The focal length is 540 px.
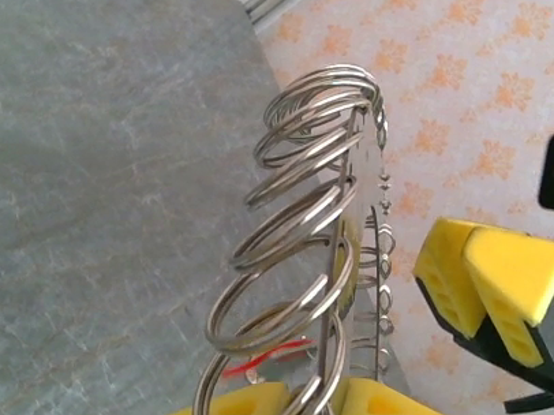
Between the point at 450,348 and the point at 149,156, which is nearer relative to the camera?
the point at 149,156

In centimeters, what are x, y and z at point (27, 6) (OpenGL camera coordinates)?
(-20.6, 16.7, -45.2)

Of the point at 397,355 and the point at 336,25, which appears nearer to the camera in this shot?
the point at 397,355

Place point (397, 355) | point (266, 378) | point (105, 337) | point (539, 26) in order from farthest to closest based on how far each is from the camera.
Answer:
point (397, 355) → point (539, 26) → point (266, 378) → point (105, 337)

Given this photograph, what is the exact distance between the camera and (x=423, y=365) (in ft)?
2.47

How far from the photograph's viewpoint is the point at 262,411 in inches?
3.12

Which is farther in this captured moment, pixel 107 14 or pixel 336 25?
pixel 336 25

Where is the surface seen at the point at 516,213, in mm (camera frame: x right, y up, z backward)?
(320, -8, -702)

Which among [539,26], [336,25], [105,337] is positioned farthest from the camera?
[336,25]

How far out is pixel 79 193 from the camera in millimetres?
403

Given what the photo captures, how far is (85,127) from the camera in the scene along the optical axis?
0.44m

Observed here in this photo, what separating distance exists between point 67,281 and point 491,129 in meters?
0.58

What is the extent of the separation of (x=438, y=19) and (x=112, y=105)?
0.51m

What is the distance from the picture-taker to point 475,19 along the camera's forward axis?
0.74 metres

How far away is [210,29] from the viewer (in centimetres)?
71.9

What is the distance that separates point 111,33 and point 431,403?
627 millimetres

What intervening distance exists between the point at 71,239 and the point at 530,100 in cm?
59.9

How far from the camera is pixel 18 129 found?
38.6 centimetres

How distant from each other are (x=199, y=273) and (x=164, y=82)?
0.711 ft

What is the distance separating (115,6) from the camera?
0.56m

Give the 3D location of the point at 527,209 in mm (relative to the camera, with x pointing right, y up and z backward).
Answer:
(332, -3, -695)

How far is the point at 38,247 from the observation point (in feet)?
1.16

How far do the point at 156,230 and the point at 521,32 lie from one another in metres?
0.56
